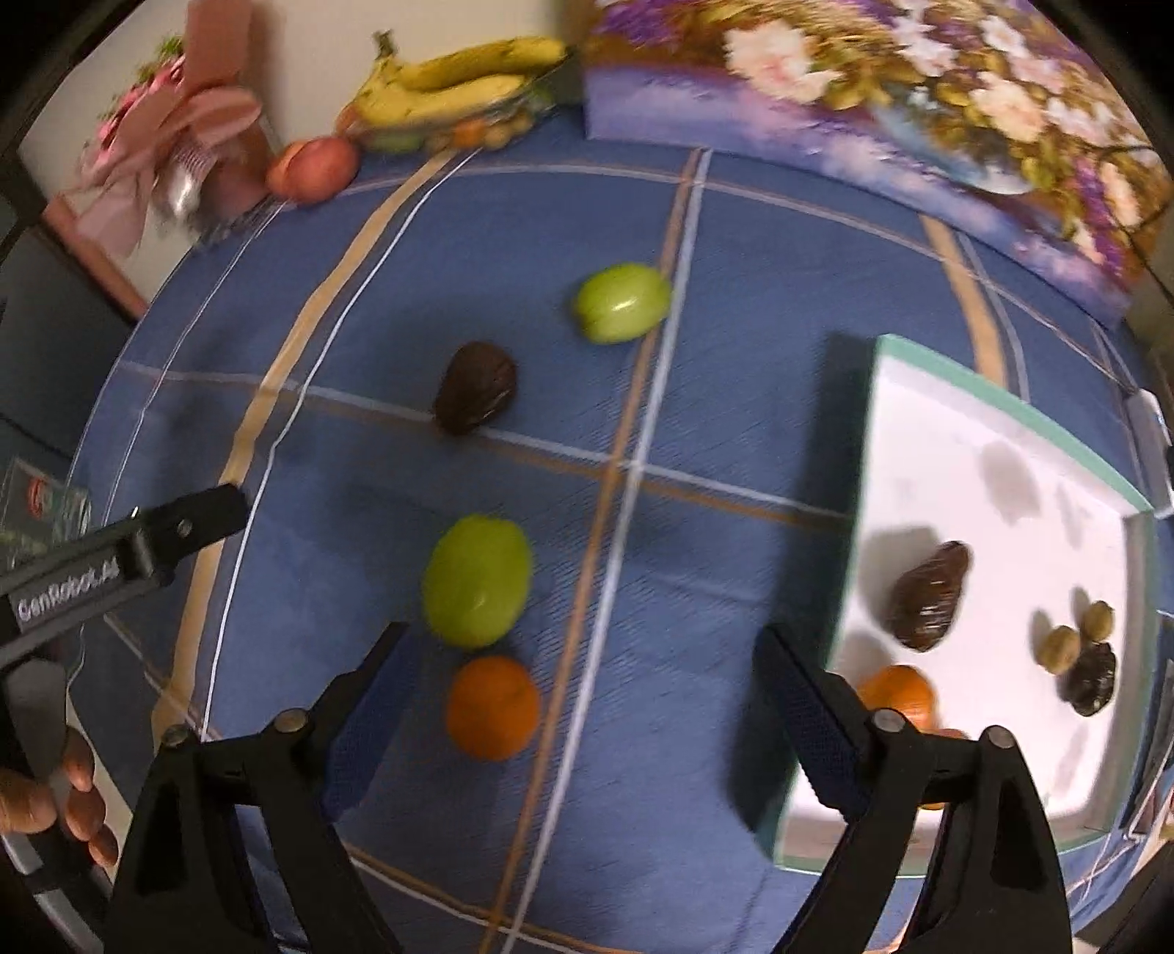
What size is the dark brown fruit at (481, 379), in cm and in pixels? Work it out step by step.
Real size ~ 4.5 cm
Endpoints: (454, 435), (498, 345)
Size in the image = sqrt((498 - 454)**2 + (435 - 345)**2) = 100 px
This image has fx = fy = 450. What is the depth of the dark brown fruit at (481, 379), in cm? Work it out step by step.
Distance = focal length * real size / size in the image = 450 * 4.5 / 100 = 20.2 cm
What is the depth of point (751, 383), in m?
0.20
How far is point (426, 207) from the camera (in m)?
0.27
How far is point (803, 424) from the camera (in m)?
0.19
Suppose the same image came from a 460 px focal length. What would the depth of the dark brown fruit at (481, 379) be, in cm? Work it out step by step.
Distance = focal length * real size / size in the image = 460 * 4.5 / 100 = 20.7 cm
